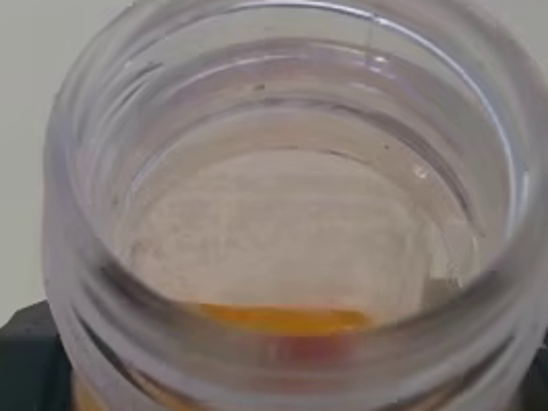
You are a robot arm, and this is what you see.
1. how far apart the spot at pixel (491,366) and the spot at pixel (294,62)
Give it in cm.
The distance is about 3.3 centimeters.
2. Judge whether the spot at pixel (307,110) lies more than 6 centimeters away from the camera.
yes
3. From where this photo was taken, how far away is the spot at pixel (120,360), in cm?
The spot at pixel (120,360) sits about 6.4 centimeters away.
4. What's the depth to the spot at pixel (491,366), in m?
Approximately 0.070 meters.
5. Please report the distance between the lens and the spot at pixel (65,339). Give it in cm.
Maybe 6.9 centimeters.
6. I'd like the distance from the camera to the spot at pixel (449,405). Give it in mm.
68 millimeters, roughly.
